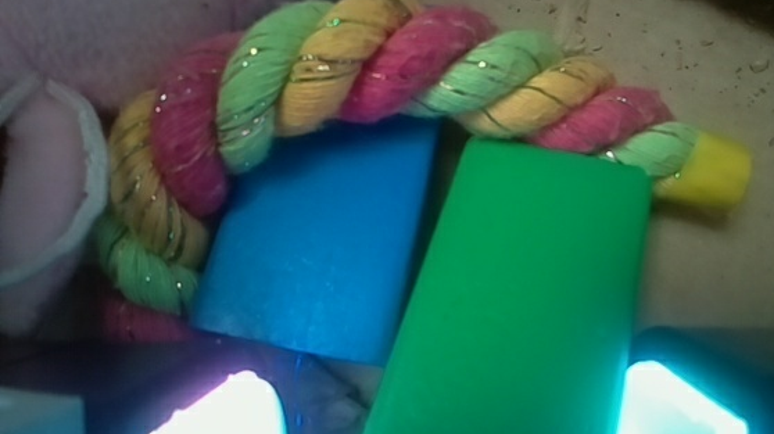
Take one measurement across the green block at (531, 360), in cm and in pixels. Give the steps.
True span ≈ 3.4 cm
Edges: (398, 334), (622, 379)
Apparent span = sqrt((622 - 398)^2 + (379 - 334)^2) = 228 px
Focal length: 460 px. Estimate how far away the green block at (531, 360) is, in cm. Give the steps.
Distance = focal length * true span / apparent span = 460 * 3.4 / 228 = 6.9 cm
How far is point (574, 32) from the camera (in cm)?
10.8
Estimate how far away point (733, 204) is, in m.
0.082
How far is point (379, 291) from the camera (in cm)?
7.3
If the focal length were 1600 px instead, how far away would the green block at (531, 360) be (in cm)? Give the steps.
Distance = focal length * true span / apparent span = 1600 * 3.4 / 228 = 23.9 cm
